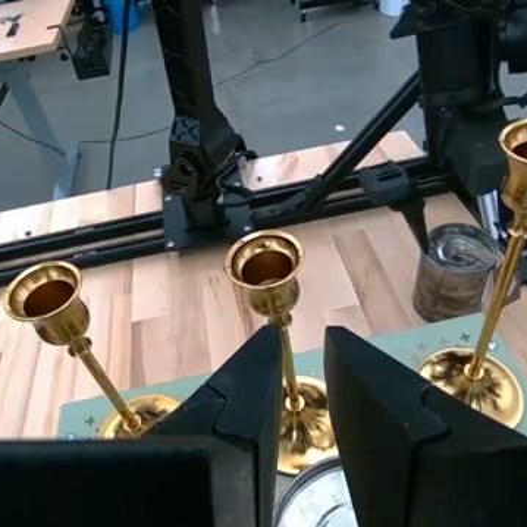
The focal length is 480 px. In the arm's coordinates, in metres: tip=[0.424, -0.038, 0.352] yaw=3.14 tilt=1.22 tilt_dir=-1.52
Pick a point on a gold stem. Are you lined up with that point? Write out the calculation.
Gold stem: pixel (517, 241)
Where the gripper would land if lowered vertically: below the image
Error right in the image ~ 0.095 m
Error up in the image ~ 0.093 m
Image right, in the arm's axes = (cos(yaw), sin(yaw)) = (cos(3.14), sin(3.14)) = (-1.000, 0.002)
Image up, in the arm's axes = (-sin(yaw), cos(yaw)) = (-0.002, -1.000)
Move = error right * image right + error up * image up = 0.095 * (-1.000, 0.002) + 0.093 * (-0.002, -1.000) = (-0.095, -0.093) m
Goal = tip + move = (0.424, -0.038) + (-0.095, -0.093) = (0.329, -0.131) m
Distance to move = sqrt((-0.095)**2 + (-0.093)**2) = 0.133 m
Lined up (within 0.02 m)? 0.133 >= 0.02, so no
